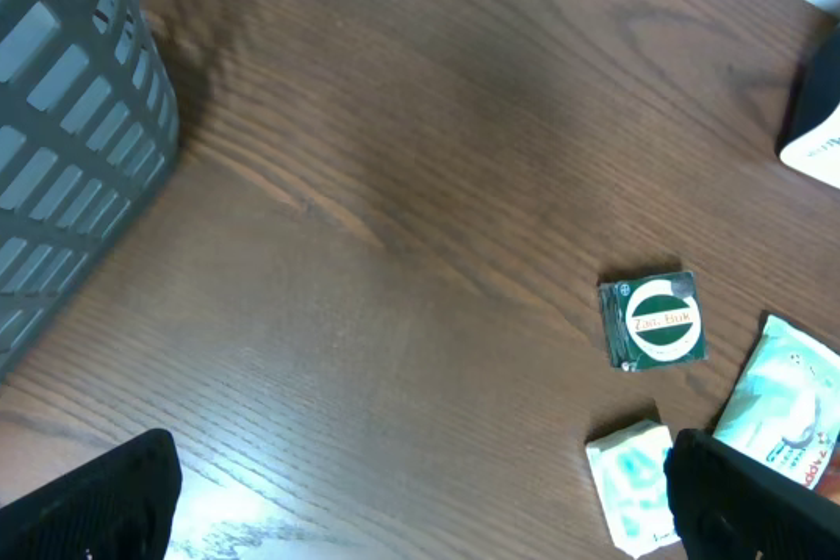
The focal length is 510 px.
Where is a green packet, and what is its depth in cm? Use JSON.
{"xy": [653, 318], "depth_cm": 34.5}
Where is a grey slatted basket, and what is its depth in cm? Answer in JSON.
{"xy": [47, 104], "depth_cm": 18.2}
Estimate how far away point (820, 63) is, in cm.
40.7
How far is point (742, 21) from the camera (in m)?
0.414
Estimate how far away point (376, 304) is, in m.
0.342
